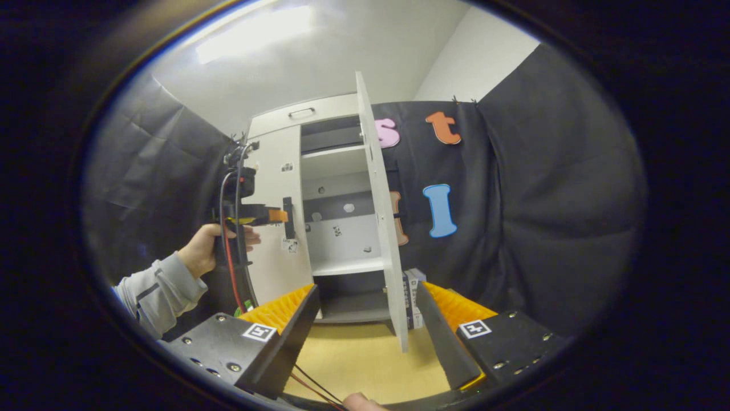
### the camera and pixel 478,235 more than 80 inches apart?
No.

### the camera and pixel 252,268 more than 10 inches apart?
Yes.

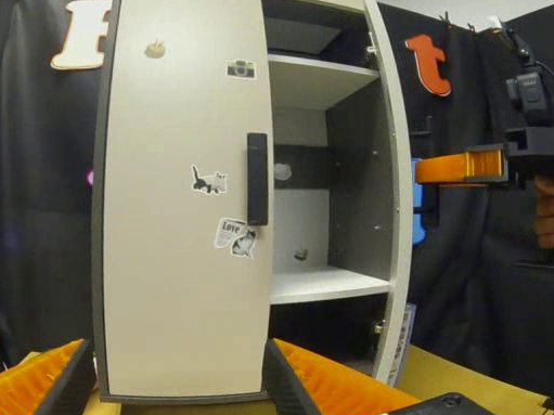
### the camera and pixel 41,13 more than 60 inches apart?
No.

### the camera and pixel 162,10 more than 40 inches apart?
No.

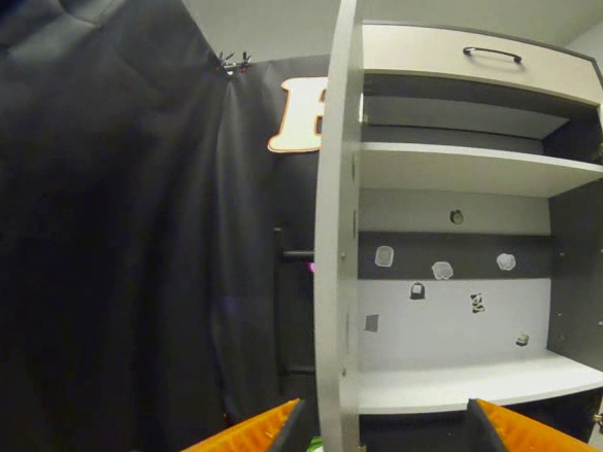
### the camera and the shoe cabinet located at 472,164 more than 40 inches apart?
No.

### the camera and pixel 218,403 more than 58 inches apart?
No.

